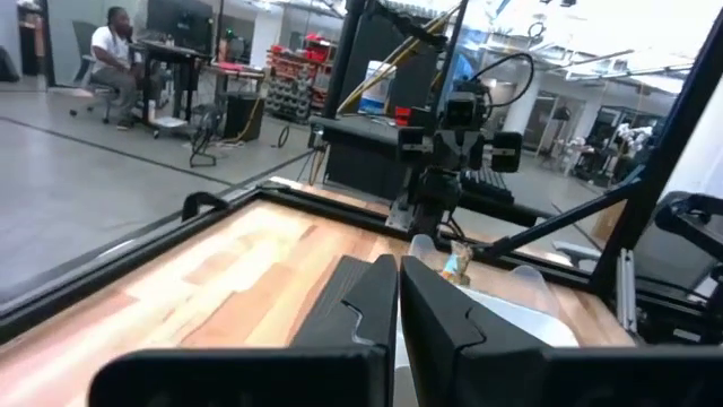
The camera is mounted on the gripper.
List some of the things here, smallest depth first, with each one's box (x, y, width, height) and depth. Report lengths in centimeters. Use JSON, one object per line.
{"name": "white plastic tray", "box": [393, 287, 185, 120], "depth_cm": 47.5}
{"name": "black desk", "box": [131, 41, 79, 84], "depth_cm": 324.5}
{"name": "black computer monitor", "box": [147, 0, 67, 54], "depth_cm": 335.3}
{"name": "office chair", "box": [69, 20, 48, 104], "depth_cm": 343.8}

